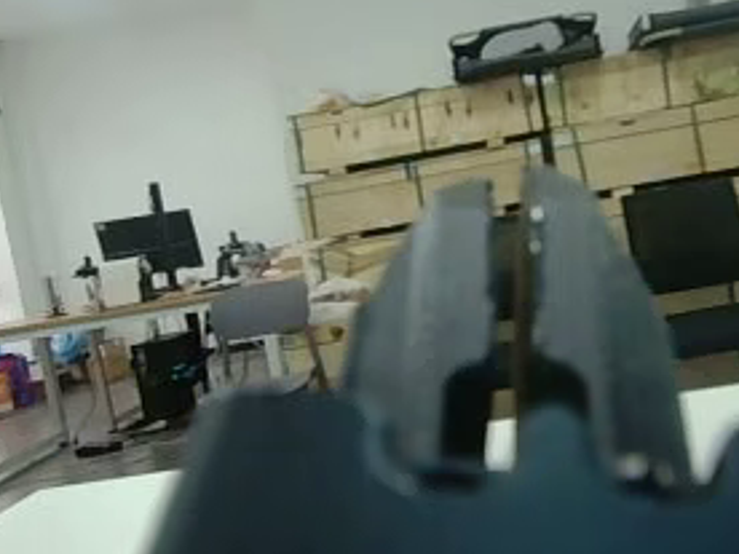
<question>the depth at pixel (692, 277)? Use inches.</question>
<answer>117.1 in</answer>
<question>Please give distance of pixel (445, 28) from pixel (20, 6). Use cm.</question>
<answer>312.4 cm</answer>
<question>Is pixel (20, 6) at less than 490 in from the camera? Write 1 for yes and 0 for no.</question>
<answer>1</answer>
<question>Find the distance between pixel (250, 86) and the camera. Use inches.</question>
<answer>200.0 in</answer>
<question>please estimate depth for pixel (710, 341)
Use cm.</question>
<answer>263.9 cm</answer>
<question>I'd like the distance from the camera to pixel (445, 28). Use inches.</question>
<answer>142.9 in</answer>
